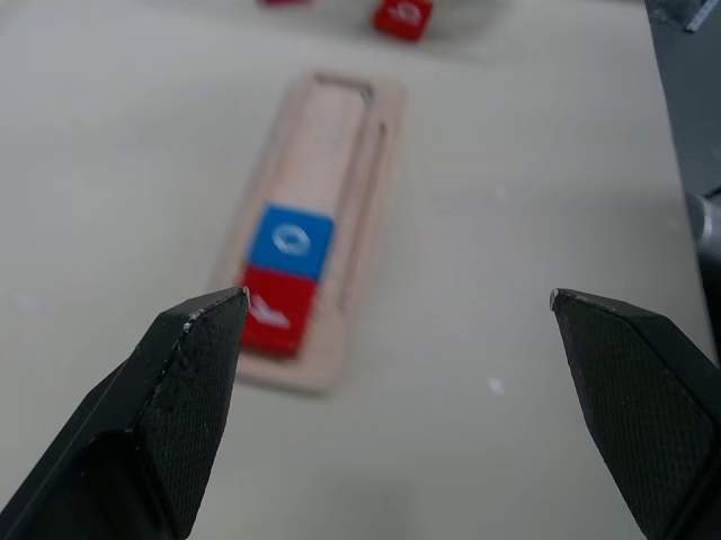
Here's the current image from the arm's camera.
How far back from the lens is the surface at (305, 299)?
Options: 171 mm | 110 mm | 265 mm
171 mm
Tell me how far into the scene the surface at (341, 213) sits, measured from the camera.
Options: 193 mm | 120 mm | 46 mm | 75 mm
193 mm
Of the surface at (172, 477) and the surface at (399, 235), which lies nearer to the camera?
Options: the surface at (399, 235) | the surface at (172, 477)
the surface at (172, 477)
